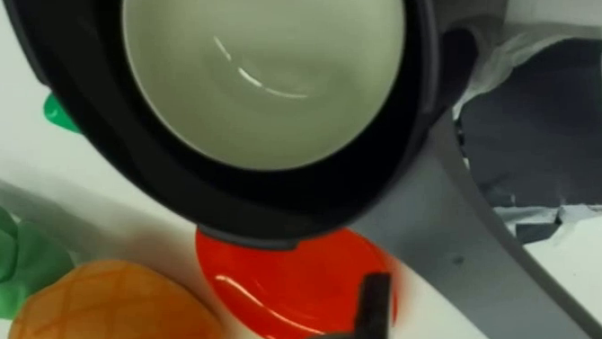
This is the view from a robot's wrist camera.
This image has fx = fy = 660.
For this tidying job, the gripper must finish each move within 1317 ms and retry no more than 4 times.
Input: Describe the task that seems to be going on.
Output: Cookware seems to be being handled among colourful items on a white surface.
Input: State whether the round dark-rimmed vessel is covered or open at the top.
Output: The round dark-rimmed vessel is open at the top.
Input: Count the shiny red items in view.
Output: There is one shiny red item in view.
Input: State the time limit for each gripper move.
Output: Each gripper move must finish within 1317 ms.
Input: Could you estimate how far the spot at pixel 540,129 is from the camera?
Output: 0.199 meters
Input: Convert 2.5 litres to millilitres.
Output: 2500 millilitres
Input: How much more distant from the viewpoint is the red plate at pixel 292,292 than the spot at pixel 416,206?
Output: 0.145 meters
Input: depth of the spot at pixel 207,322
Output: 0.324 meters
